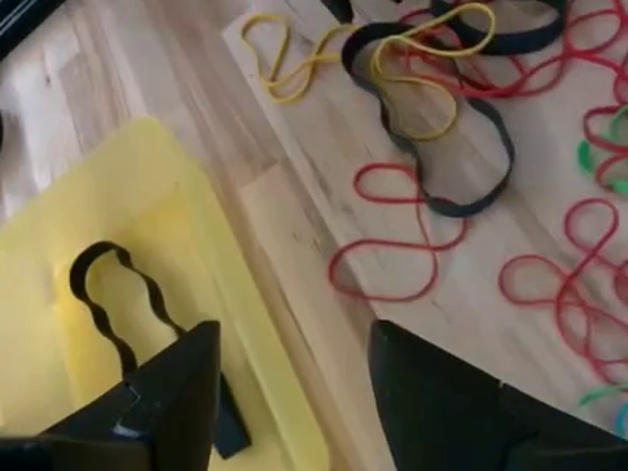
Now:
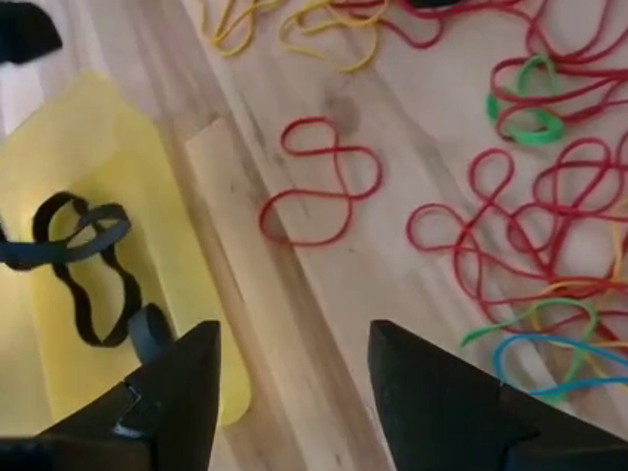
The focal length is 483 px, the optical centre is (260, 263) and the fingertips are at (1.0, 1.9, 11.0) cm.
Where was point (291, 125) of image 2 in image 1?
[363, 170]
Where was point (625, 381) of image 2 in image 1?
out of view
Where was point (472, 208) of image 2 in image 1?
[572, 260]
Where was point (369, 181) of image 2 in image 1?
[453, 231]
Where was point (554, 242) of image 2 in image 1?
out of view
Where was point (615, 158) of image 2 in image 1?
out of view
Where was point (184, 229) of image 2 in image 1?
[244, 279]
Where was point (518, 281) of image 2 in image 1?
out of view
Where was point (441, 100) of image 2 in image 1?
[526, 149]
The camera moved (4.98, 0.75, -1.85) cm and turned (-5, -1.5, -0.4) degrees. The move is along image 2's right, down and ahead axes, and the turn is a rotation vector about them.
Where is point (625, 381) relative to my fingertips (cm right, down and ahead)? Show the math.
In image 1: out of view, so can't triangulate
Depth: about 20.3 cm
Right of the camera: about 15.6 cm
Down from the camera: about 5.0 cm
Offset = (right, down, depth) - fingertips = (15.6, 5.0, 20.3) - (1.0, 1.9, 11.0) = (14.6, 3.1, 9.3) cm
Is that point where the fingertips would close? no
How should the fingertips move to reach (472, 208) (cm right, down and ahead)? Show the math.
In image 1: (572, 260)
Lens distortion: small
Without the rotation = (572, 260) rotated by (5, 1.5, 0.4) degrees = (592, 220)
Parallax in x = 592 - 472 = 120 px
Pixels from centre = 592 - 260 = 332 px
Depth = (focal length * move right - pixels from centre * move ahead) / parallax = (483 * 4.98 - 332 * (-1.85)) / 120 = (2405.34 - (-614.2)) / 120 = 3019.54 / 120 = 25.2 cm
Right of the camera = (x - centre x) * depth / focal length = (472 - 260) * 25.2 / 483 = 11.1 cm
Down from the camera = (y - centre y) * depth / focal length = (208 - 263) * 25.2 / 483 = -2.9 cm
Offset = (right, down, depth) - fingertips = (11.1, -2.9, 25.2) - (1.0, 1.9, 11.0) = (10.1, -4.8, 14.2) cm
Is that point where the fingertips would close? no
